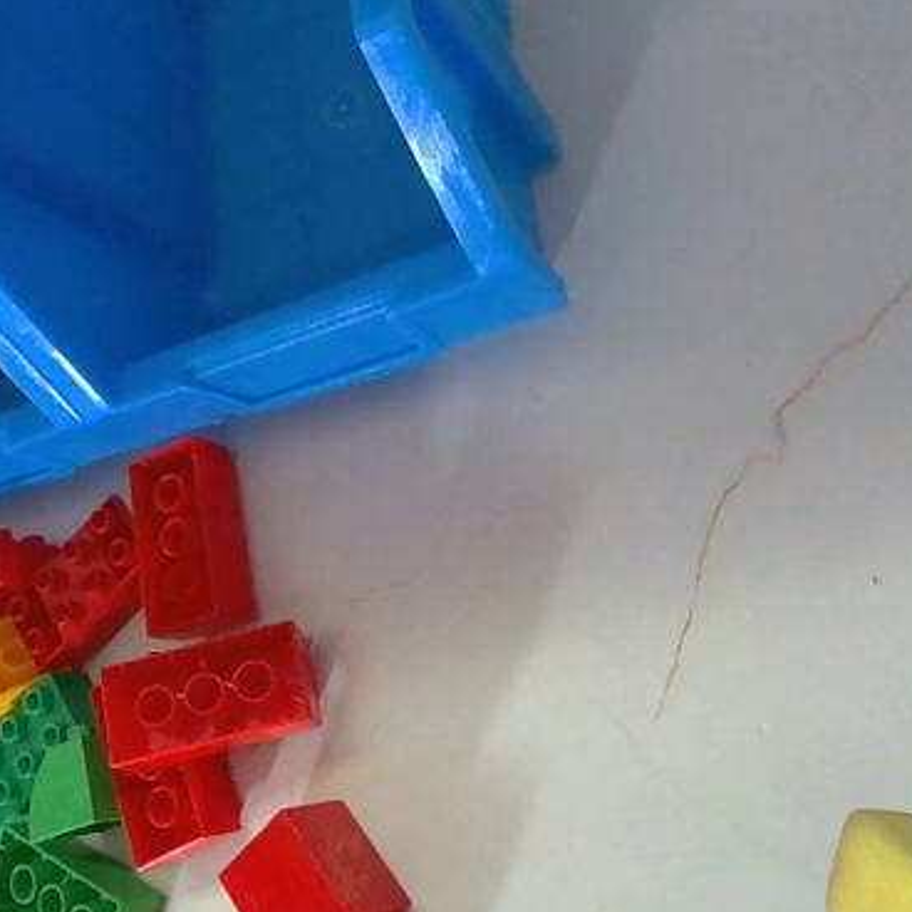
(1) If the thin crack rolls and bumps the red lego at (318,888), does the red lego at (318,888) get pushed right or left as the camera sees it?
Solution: Left.
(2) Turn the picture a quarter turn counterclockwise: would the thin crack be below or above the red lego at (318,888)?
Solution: Above.
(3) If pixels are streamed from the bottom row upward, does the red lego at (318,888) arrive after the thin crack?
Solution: No.
